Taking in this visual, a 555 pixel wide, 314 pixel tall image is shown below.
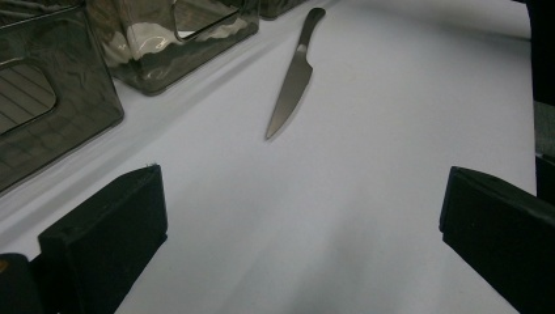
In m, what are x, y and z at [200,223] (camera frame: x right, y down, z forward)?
(-0.042, 0.036, 0.156)

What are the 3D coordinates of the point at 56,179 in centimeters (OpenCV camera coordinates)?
(-13.0, 1.3, 16.6)

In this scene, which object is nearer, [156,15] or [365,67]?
[156,15]

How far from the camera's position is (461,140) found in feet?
0.714

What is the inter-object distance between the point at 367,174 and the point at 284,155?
56 mm

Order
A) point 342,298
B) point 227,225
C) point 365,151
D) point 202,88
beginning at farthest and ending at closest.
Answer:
point 202,88 > point 365,151 > point 227,225 > point 342,298

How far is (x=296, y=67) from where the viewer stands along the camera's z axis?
10.24 inches

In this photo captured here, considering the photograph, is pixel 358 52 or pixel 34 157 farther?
pixel 358 52

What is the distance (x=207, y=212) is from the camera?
0.160 meters

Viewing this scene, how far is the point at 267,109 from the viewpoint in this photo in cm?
22.3

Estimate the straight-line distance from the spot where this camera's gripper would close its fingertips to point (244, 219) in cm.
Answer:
6.0

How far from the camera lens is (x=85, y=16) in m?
0.150

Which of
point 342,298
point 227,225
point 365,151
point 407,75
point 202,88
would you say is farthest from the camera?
point 407,75

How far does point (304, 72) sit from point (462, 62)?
0.180m

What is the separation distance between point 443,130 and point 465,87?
0.259ft

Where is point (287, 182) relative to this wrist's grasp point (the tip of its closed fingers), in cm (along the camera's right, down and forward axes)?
(-0.4, 0.8, 6.5)

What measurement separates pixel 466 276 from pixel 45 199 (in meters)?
0.233

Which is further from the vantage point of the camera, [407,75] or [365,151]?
[407,75]

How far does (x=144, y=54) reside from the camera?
0.640 feet

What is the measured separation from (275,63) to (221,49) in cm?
5.1

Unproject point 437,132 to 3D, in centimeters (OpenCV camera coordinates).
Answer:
(12.5, -1.9, 22.1)

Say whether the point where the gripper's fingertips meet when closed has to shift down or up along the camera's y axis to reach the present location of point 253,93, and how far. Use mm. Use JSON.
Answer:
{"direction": "up", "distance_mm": 60}

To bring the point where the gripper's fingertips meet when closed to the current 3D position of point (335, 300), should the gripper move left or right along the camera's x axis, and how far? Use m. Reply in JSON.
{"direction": "right", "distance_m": 0.018}

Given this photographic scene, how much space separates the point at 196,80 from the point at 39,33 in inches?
4.48

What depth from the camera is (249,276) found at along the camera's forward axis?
0.457 ft

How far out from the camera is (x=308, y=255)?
14.9cm

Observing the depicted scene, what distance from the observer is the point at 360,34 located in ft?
1.059
